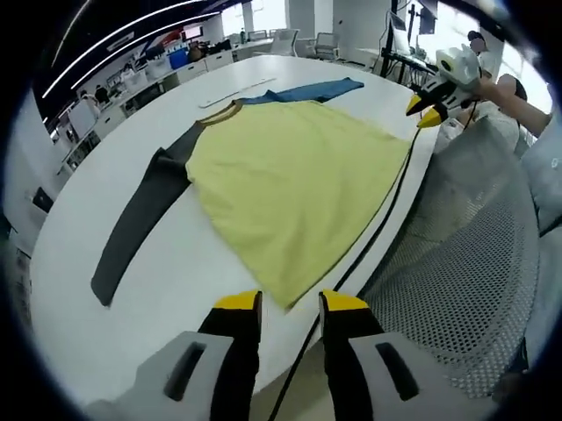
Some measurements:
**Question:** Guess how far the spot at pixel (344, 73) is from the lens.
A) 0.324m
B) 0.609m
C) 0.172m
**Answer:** B)

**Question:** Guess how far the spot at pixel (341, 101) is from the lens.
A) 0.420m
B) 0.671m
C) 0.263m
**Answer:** A)

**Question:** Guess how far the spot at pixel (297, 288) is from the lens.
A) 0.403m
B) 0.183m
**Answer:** B)

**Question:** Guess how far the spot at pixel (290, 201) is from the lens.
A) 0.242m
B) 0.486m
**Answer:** A)

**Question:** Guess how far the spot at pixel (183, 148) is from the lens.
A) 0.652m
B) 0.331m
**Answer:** B)

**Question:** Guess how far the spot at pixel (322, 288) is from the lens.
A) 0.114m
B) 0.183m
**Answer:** B)

